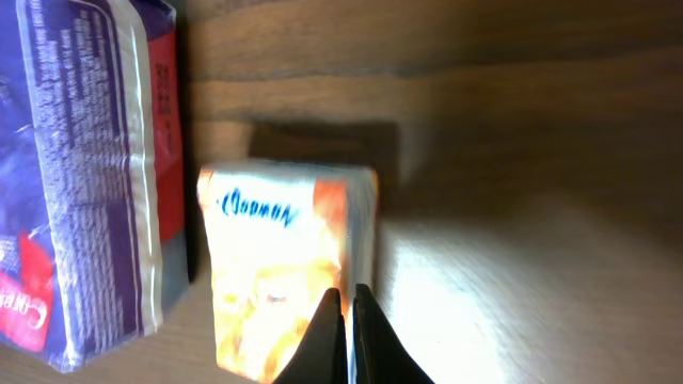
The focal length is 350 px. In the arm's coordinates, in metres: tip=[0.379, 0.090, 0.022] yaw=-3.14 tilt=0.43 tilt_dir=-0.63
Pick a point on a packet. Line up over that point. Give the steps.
Packet: pixel (288, 211)
Where the gripper would land: (369, 273)
Gap right in the picture: about -0.016 m
Gap up in the picture: about 0.028 m
Picture right, in the arm's axes = (cos(yaw), sin(yaw)) = (cos(-3.14), sin(-3.14)) = (-1.000, -0.002)
Picture up, in the arm's axes = (-sin(yaw), cos(yaw)) = (0.002, -1.000)
Move = gap right * picture right + gap up * picture up = -0.016 * (-1.000, -0.002) + 0.028 * (0.002, -1.000) = (0.016, -0.028) m
Target = tip + move = (0.379, 0.090) + (0.016, -0.028) = (0.395, 0.062) m
Length of the move = sqrt(0.016^2 + (-0.028)^2) = 0.032 m
Lined up before the move (within 0.02 m)? 0.032 >= 0.02, so no
